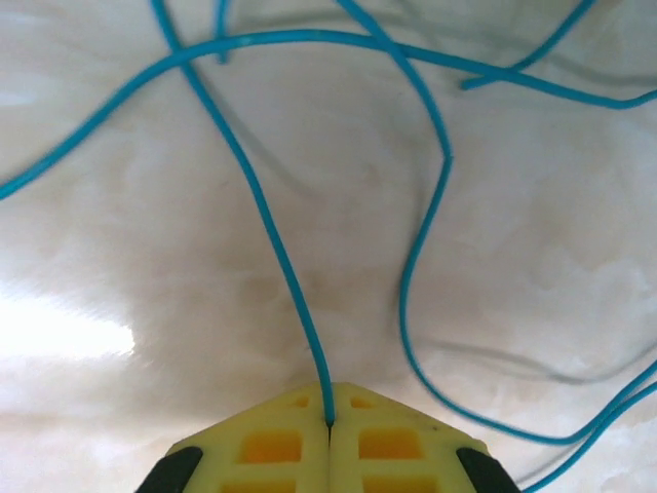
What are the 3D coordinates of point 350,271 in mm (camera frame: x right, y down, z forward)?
(5, 5, 90)

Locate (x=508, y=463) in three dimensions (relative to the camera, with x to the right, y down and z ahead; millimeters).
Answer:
(54, 64, 120)

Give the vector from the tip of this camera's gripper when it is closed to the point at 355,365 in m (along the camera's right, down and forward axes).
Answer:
(0.006, -0.008, 0.004)

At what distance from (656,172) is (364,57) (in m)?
0.079

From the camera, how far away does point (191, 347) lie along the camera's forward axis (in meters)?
0.087

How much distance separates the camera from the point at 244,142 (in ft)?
0.253

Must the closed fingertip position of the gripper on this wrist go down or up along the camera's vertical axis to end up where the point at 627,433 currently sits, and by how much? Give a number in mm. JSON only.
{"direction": "down", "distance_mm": 23}

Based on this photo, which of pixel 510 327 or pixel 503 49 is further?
pixel 510 327

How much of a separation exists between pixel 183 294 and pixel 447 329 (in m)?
0.062

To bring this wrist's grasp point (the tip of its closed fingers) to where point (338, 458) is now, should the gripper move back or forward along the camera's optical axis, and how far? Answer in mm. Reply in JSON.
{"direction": "back", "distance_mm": 32}

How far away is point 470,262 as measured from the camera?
0.313ft

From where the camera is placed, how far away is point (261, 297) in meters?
0.087

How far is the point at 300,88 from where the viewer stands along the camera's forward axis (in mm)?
76

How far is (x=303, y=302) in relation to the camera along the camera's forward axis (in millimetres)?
90

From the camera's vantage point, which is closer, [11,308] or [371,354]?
[11,308]

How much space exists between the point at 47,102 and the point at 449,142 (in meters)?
0.075

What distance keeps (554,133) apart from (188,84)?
0.078 m

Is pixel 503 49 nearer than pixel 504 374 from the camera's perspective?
Yes

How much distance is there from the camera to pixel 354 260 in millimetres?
89

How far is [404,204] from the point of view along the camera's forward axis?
0.287 feet

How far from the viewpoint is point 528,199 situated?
93 millimetres

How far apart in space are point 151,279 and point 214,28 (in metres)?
0.049

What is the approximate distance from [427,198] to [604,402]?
0.089 m

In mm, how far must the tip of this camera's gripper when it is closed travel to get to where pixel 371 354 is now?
15

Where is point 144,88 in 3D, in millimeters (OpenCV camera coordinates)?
(-33, -29, 71)
